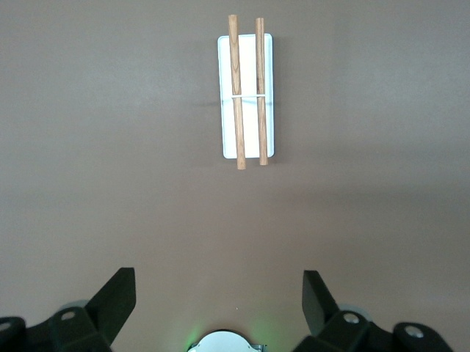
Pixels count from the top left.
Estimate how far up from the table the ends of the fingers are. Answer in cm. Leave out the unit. 45.3
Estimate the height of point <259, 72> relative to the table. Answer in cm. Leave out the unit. 10.1
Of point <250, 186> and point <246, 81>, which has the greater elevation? point <246, 81>
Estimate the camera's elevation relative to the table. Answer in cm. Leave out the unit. 59.9
